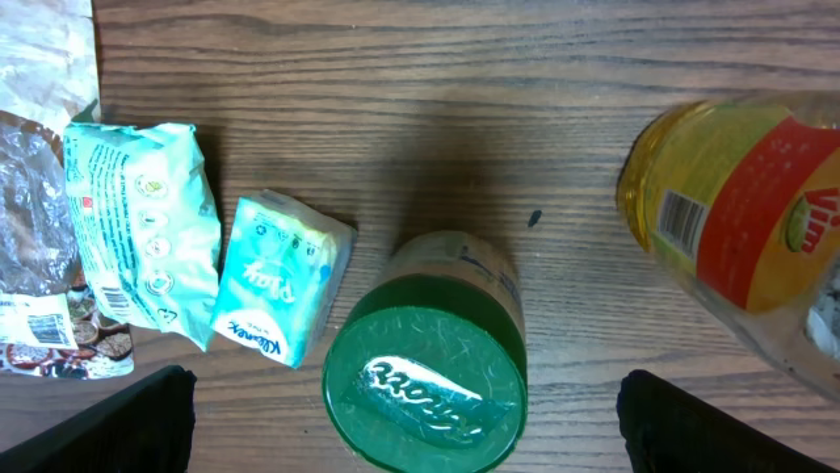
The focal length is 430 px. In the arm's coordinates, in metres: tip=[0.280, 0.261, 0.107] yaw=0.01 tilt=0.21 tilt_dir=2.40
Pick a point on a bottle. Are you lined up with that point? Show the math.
Bottle: at (727, 197)
Spot straight below the gripper: (432, 327)
Offset right in the image ≈ 0.073 m
Offset up in the image ≈ 0.040 m
Image right, in the arm's axes = (cos(yaw), sin(yaw)) = (cos(0.01), sin(0.01)) = (1.000, 0.010)
Image up, in the arm's axes = (-sin(yaw), cos(yaw)) = (-0.010, 1.000)
Move = offset right × image right + offset up × image up = 0.073 × (1.000, 0.010) + 0.040 × (-0.010, 1.000) = (0.073, 0.041) m
New position = tip + move = (0.280, 0.261) + (0.073, 0.041) = (0.353, 0.302) m
Distance to move = √(0.073² + 0.041²) = 0.084 m
Lined up (within 0.02 m)? 0.084 ≥ 0.02, so no
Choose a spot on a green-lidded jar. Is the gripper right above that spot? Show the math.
Green-lidded jar: at (427, 381)
Spot straight below the gripper: (432, 327)
Offset right in the image ≈ -0.001 m
Offset up in the image ≈ -0.018 m
Image right, in the arm's axes = (cos(yaw), sin(yaw)) = (cos(0.01), sin(0.01)) = (1.000, 0.010)
Image up, in the arm's axes = (-sin(yaw), cos(yaw)) = (-0.010, 1.000)
Move = offset right × image right + offset up × image up = -0.001 × (1.000, 0.010) + (-0.018) × (-0.010, 1.000) = (-0.001, -0.018) m
New position = tip + move = (0.280, 0.261) + (-0.001, -0.018) = (0.279, 0.243) m
Distance to move = √((-0.001)² + (-0.018)²) = 0.018 m
Lined up (within 0.02 m)? 0.018 < 0.02, so yes
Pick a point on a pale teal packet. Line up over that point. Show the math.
Pale teal packet: at (147, 225)
Spot straight below the gripper: (432, 327)
Offset right in the image ≈ -0.143 m
Offset up in the image ≈ 0.008 m
Image right, in the arm's axes = (cos(yaw), sin(yaw)) = (cos(0.01), sin(0.01)) = (1.000, 0.010)
Image up, in the arm's axes = (-sin(yaw), cos(yaw)) = (-0.010, 1.000)
Move = offset right × image right + offset up × image up = -0.143 × (1.000, 0.010) + 0.008 × (-0.010, 1.000) = (-0.143, 0.007) m
New position = tip + move = (0.280, 0.261) + (-0.143, 0.007) = (0.137, 0.268) m
Distance to move = √((-0.143)² + 0.007²) = 0.143 m
Already lined up (within 0.02 m)? 0.143 ≥ 0.02, so no
